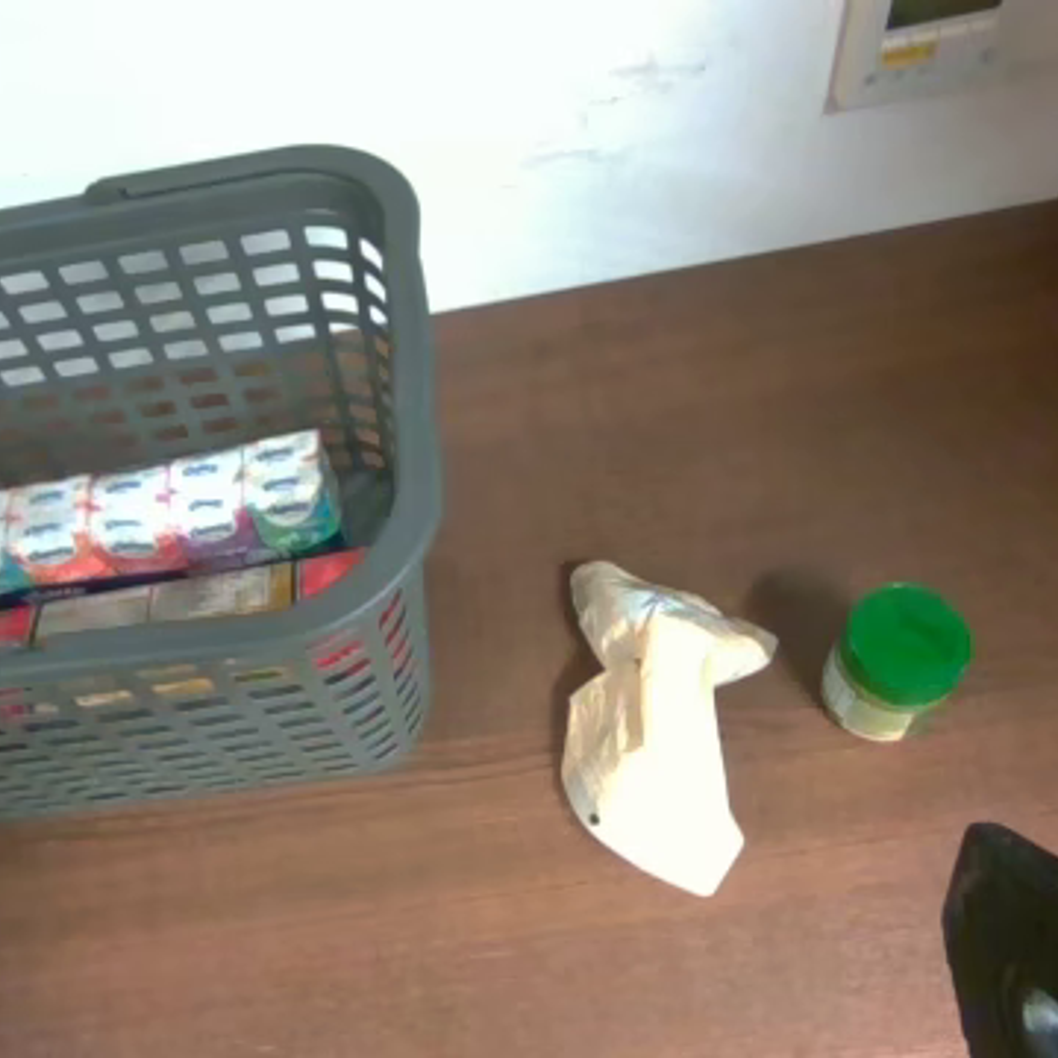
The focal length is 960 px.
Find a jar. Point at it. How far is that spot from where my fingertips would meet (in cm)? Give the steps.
Where the fingertips would meet: pixel (459, 876), depth ≈ 9.5 cm
Jar: pixel (903, 648), depth ≈ 52.3 cm
Forward = object depth - fingertip depth = 52.3 - 9.5 = 42.8 cm
Right of the fingertips ≈ 24.4 cm
Down from the fingertips ≈ 3.2 cm
Total distance = sqrt(forward^2 + right^2 + down^2) = sqrt(42.8^2 + 24.4^2 + 3.2^2) = 49.4 cm
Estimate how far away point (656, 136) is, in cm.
71.7
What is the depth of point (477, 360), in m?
0.797
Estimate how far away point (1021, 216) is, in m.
0.812
